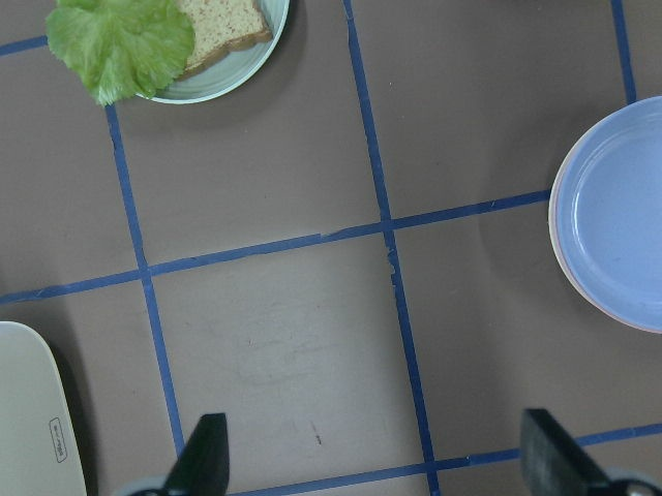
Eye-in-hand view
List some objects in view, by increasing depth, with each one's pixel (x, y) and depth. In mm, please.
green lettuce leaf: [118, 49]; 424 mm
bread slice: [221, 27]; 432 mm
blue plastic plate: [605, 211]; 440 mm
pale green plate: [230, 72]; 452 mm

